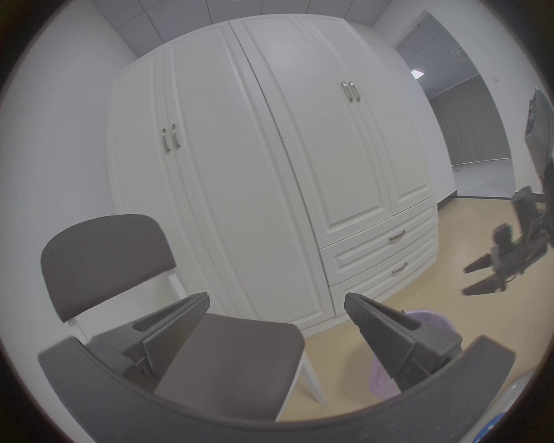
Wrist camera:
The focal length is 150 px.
Which is more close to camera, the point at (361, 251) or the point at (261, 147)? The point at (261, 147).
Camera-to-point at (290, 95) range? About 19.1 in.
How far apart, point to point, are the point at (290, 95) and the point at (232, 255)? About 26.4 in.
Which sits in front relative to the camera, the point at (198, 313) or the point at (232, 255)? The point at (198, 313).
How far does the camera sit from the point at (305, 141)? About 20.2 in.
Looking at this photo, what's the depth of the point at (228, 120)? About 18.8 in.
